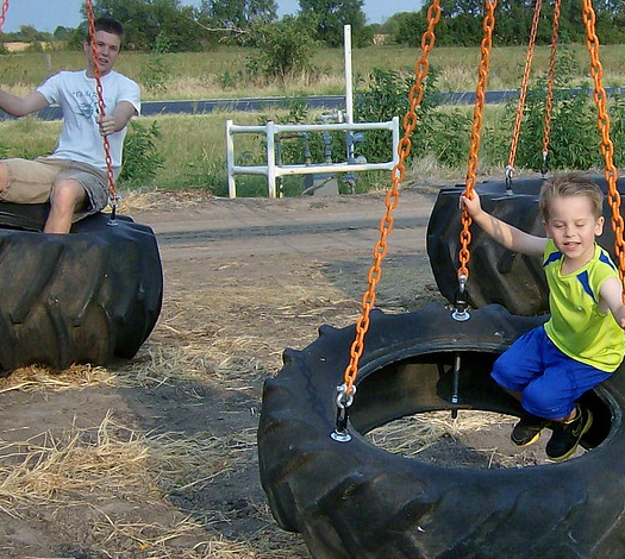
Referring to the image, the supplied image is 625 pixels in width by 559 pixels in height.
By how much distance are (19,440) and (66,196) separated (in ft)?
5.93

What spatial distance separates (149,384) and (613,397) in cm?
247

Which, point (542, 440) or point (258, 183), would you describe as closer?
point (542, 440)

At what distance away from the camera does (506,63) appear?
4030cm

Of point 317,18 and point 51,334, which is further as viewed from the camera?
point 317,18

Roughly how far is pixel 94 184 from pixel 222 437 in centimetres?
207

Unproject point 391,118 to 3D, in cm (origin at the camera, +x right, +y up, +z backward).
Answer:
(102, 210, -1376)

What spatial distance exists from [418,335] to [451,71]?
101 feet

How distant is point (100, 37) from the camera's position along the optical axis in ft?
18.6

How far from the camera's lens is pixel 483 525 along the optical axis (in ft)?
8.95

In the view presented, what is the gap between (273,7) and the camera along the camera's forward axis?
52341 millimetres

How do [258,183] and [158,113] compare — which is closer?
[258,183]

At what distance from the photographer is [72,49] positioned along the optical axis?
4993cm

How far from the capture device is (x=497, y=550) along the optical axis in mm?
2732

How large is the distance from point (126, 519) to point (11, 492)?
0.48 meters

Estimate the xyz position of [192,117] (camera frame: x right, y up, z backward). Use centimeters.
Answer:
(-254, 343, -2220)

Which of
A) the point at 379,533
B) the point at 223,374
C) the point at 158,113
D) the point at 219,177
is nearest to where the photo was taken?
the point at 379,533

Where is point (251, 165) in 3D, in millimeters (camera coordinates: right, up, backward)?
(-767, 1436, -13352)

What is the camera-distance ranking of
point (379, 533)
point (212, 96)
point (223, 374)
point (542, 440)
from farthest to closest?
point (212, 96)
point (223, 374)
point (542, 440)
point (379, 533)

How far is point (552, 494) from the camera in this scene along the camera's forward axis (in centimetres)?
277

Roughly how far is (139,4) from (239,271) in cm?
4538

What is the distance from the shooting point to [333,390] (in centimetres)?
331

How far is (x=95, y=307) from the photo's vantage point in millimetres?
5047
